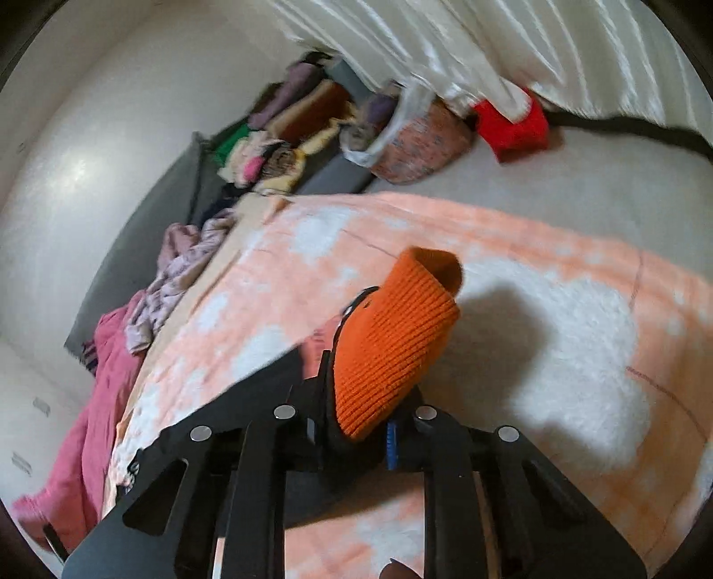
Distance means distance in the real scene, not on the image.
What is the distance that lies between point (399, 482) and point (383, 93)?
142.6 centimetres

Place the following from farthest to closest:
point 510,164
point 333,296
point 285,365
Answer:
point 510,164 → point 333,296 → point 285,365

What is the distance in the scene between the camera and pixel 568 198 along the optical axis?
0.625 metres

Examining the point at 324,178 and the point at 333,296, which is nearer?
the point at 333,296

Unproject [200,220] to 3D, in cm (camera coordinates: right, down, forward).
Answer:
(-107.3, -50.1, 164.4)

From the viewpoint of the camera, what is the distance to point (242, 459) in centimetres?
5.5

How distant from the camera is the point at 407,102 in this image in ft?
3.222

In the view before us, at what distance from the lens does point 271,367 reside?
0.182m

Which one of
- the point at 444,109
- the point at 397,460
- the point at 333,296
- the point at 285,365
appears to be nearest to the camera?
the point at 397,460

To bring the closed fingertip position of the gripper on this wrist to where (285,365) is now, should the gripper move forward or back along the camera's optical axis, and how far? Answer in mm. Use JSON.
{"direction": "forward", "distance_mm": 46}

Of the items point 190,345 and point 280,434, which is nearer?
point 280,434

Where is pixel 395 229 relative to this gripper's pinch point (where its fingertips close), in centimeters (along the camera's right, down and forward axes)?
(3.0, -8.5, 7.8)

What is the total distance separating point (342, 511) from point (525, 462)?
8.6cm

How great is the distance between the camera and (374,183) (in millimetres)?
1459

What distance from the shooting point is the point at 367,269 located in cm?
19.7

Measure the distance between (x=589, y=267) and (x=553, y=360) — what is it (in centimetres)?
5.0

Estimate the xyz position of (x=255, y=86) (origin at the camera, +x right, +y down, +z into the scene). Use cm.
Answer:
(-80.0, -166.1, 163.4)

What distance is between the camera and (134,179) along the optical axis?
1508 millimetres

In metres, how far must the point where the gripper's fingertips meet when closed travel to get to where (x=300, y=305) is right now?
0.110

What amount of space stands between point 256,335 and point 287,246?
146 mm

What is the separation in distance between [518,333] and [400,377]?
65 millimetres

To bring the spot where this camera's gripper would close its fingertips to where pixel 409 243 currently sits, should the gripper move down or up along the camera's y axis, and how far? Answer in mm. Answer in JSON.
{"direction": "up", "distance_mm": 70}

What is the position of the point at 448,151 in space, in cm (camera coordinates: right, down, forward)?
(43.6, -65.4, 109.3)

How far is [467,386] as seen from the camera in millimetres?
105

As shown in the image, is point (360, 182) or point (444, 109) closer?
point (444, 109)

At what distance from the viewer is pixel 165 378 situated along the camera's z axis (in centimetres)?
40.9

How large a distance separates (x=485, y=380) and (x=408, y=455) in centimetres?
5.6
